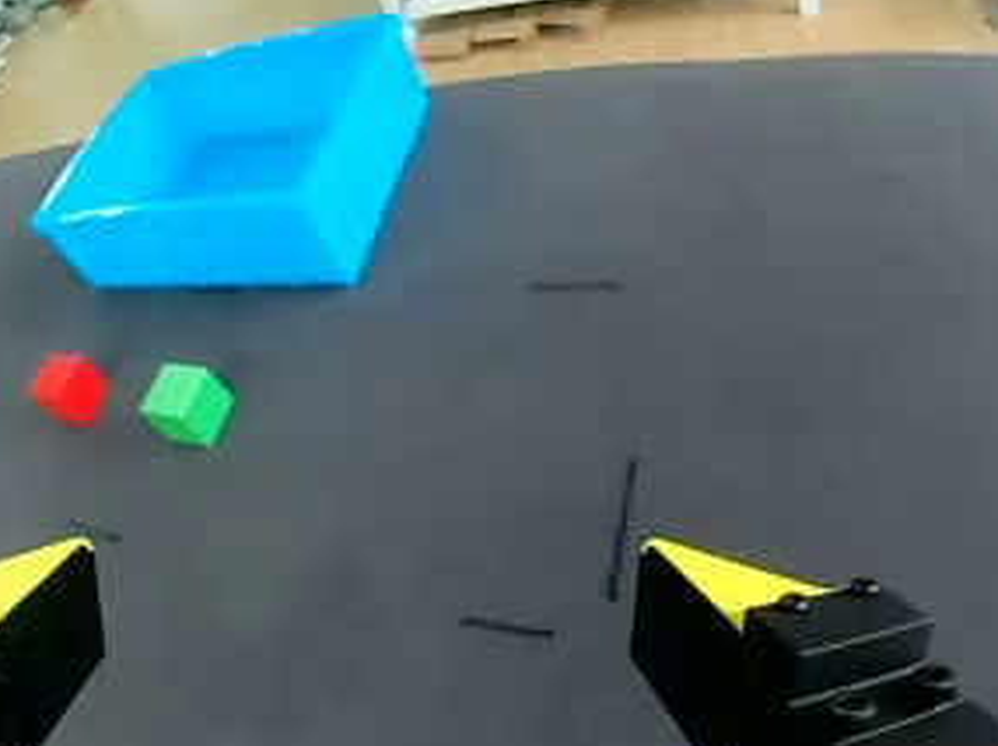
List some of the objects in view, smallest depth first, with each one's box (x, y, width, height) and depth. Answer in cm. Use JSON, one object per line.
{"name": "green cube", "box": [140, 364, 95, 84], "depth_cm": 35.4}
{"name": "red cube", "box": [32, 354, 77, 70], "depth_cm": 40.4}
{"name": "blue plastic bin", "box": [32, 14, 395, 273], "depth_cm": 52.3}

